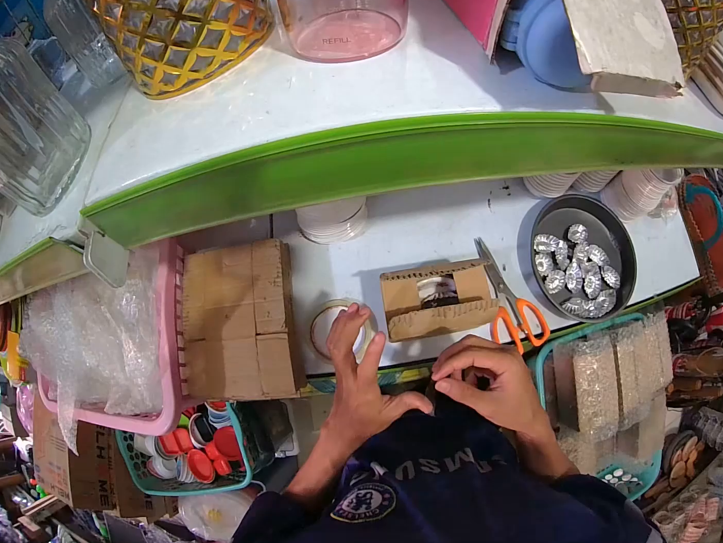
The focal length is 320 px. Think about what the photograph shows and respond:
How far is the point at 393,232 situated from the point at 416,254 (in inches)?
1.97

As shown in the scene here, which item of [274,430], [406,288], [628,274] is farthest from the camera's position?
[274,430]

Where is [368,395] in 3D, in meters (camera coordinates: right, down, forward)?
(0.005, 0.114, 0.275)

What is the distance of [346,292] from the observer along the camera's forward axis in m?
0.464

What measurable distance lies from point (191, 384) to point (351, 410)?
0.234 m

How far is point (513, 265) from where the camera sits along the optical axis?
0.447m

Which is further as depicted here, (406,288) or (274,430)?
(274,430)

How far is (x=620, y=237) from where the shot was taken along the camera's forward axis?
0.431 metres

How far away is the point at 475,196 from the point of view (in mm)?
486

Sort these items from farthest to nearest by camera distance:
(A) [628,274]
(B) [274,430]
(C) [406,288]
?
(B) [274,430] > (A) [628,274] > (C) [406,288]

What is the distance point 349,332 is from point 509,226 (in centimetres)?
33.5

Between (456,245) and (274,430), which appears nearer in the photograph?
(456,245)

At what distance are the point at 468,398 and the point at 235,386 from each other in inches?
11.03

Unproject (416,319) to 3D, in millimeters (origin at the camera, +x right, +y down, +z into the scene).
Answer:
(60, 53, 340)

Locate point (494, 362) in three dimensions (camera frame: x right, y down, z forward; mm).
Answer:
(119, 84, 261)

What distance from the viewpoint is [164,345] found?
1.048 feet

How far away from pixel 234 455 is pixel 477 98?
82.6 centimetres

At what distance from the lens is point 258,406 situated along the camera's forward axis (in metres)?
0.897

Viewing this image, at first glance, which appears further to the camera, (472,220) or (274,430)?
(274,430)

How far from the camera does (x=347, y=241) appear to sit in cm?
48.6

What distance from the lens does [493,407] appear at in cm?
25.6

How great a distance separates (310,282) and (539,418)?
1.183ft

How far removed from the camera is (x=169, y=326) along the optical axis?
13.15 inches
